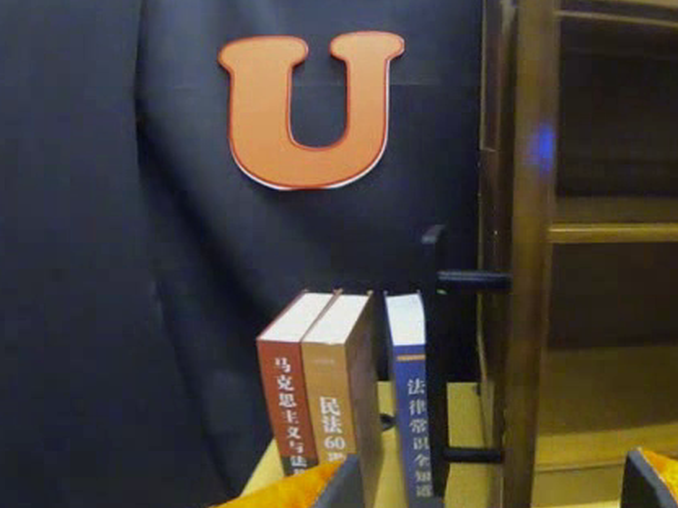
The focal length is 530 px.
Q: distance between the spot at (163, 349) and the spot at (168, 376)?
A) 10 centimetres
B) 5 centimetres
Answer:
B
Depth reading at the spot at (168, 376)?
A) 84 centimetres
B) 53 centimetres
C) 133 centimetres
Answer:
A
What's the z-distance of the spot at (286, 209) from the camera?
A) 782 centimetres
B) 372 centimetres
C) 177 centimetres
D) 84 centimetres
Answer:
D
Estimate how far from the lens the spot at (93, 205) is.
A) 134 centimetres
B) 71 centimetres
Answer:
B
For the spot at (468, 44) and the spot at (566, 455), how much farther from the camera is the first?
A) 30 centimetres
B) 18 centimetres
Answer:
A
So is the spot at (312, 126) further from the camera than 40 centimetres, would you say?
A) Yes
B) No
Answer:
A
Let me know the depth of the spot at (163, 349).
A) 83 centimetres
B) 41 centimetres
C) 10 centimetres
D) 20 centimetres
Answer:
A
